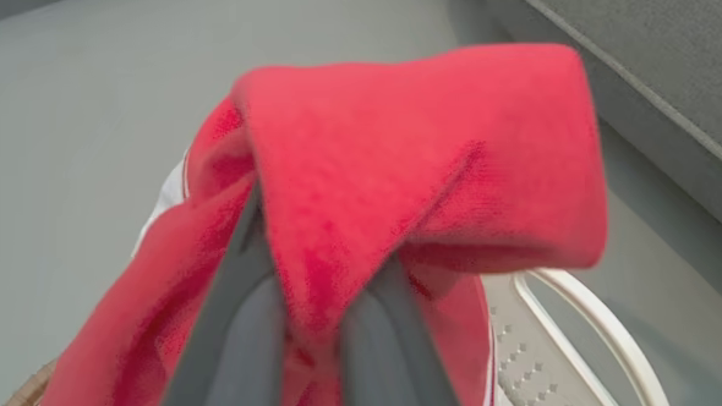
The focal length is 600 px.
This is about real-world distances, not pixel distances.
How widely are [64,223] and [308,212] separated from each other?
17.65 inches

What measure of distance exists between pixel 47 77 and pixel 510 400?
48.1 cm

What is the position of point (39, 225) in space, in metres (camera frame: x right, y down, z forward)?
(-0.258, 0.019, 0.460)

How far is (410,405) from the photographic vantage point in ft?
0.217

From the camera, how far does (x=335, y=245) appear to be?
0.261 ft

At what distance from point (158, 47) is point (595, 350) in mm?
468

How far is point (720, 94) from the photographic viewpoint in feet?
1.366

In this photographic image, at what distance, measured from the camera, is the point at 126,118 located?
0.525m

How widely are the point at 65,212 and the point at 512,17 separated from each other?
0.424 m

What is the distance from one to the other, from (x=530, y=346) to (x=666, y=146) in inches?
9.10

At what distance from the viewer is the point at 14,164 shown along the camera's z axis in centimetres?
48.4

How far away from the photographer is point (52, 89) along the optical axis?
0.529 metres

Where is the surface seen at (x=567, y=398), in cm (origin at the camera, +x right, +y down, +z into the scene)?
(10.7, 10.1, 33.9)

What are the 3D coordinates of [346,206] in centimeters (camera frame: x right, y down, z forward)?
(-0.2, 0.0, 8.2)

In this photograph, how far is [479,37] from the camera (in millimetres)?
639

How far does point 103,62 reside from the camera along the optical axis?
1.814 feet

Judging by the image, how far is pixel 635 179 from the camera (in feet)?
1.857
